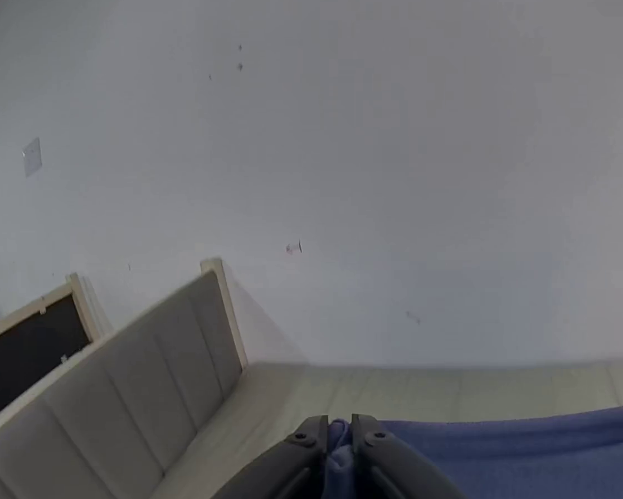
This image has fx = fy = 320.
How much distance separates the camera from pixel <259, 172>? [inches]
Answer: 34.8 in
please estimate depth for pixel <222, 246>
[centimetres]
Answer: 98.5 cm
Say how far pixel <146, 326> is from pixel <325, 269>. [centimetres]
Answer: 50.2 cm
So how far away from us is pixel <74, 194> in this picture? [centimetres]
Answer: 114.9 cm
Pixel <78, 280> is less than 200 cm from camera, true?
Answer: yes
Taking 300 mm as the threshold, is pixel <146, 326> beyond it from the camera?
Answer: yes
